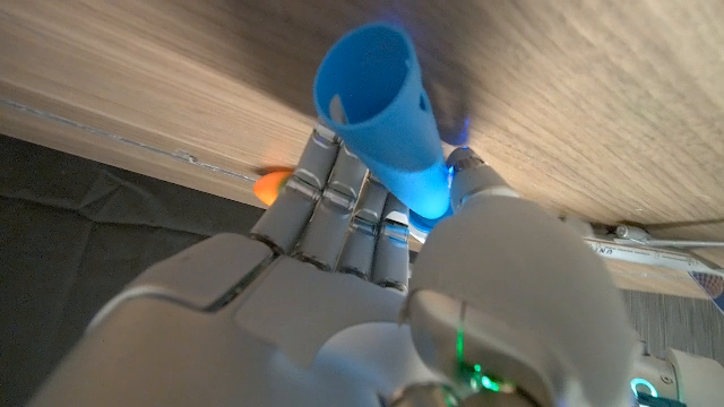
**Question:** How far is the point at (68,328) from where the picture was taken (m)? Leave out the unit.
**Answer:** 0.411

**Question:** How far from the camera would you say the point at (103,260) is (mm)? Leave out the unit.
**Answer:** 449

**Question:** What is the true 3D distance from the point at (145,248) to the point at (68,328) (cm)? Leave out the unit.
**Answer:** 14.8

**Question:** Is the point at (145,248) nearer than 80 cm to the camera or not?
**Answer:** Yep

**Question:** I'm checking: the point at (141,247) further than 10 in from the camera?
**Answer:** Yep

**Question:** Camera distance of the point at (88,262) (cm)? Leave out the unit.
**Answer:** 43.9

